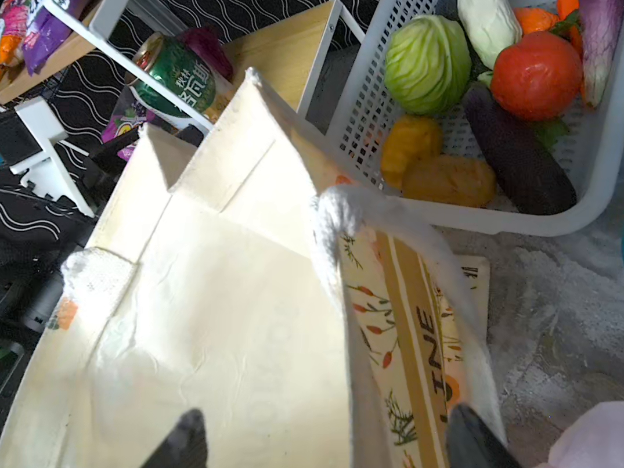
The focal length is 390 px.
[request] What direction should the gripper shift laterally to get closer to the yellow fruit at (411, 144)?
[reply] right
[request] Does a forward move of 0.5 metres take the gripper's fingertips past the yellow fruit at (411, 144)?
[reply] yep
